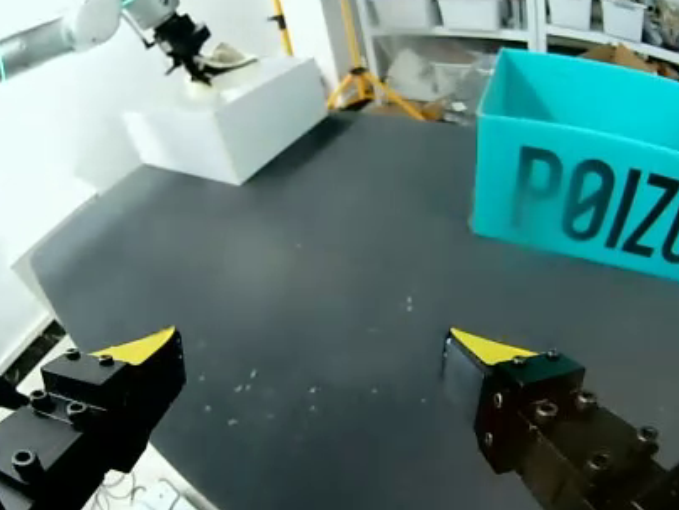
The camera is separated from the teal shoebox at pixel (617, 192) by 27.1 centimeters.
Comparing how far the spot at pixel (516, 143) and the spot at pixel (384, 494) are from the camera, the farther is the spot at pixel (516, 143).
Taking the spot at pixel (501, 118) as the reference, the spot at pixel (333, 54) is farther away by 189.4 centimeters.
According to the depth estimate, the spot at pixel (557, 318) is 30.6 centimeters from the camera.
